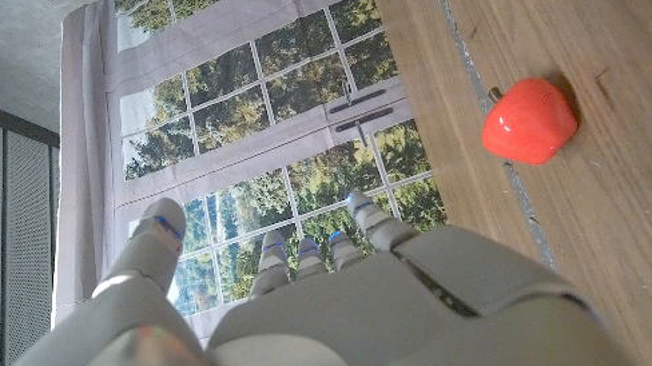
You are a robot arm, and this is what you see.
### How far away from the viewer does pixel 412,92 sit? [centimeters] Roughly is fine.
The depth is 62 centimeters.

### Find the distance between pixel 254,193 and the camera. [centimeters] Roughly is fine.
The camera is 65 centimeters from pixel 254,193.

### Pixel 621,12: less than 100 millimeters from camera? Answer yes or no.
No

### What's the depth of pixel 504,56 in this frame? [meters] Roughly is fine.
The depth is 0.31 meters.

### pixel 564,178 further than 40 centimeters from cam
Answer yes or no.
No

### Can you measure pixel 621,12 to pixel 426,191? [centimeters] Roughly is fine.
My estimate is 43 centimeters.

